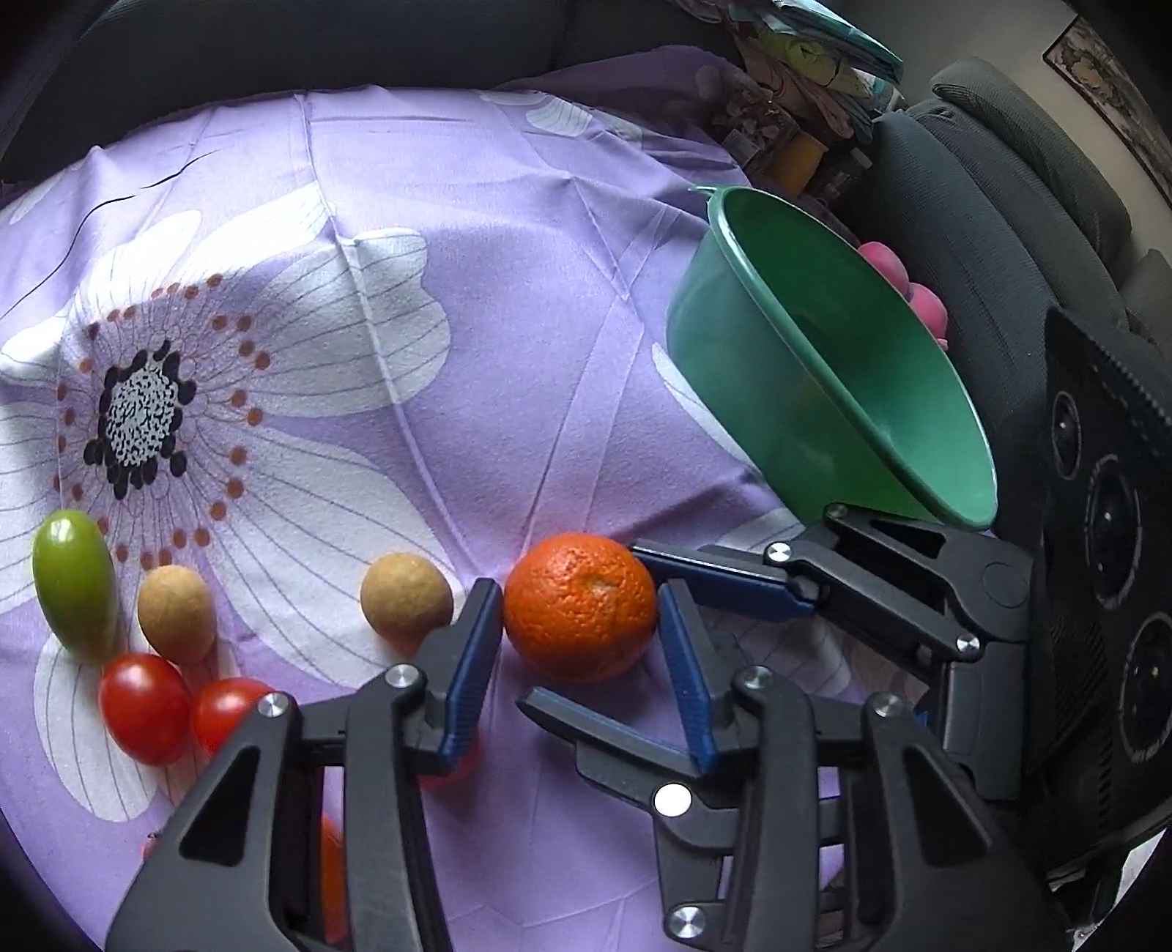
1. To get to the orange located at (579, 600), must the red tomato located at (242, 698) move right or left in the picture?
right
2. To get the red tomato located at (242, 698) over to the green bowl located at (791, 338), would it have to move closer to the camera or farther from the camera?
farther
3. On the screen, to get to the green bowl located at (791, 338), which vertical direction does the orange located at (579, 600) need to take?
up
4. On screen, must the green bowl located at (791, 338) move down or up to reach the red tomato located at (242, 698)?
down
